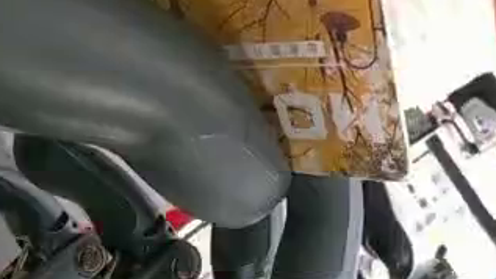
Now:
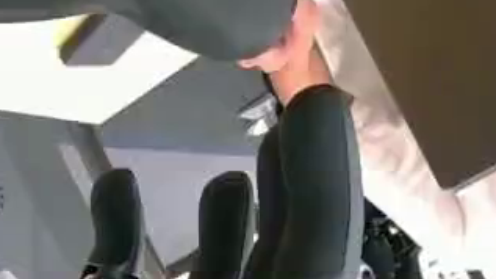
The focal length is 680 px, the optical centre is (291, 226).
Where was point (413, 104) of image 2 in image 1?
out of view
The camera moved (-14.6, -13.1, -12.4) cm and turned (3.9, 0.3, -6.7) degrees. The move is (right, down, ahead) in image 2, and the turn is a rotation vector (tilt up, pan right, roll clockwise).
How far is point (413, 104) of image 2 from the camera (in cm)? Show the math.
Match in image 1: out of view, so can't triangulate
Depth ≈ 31.6 cm
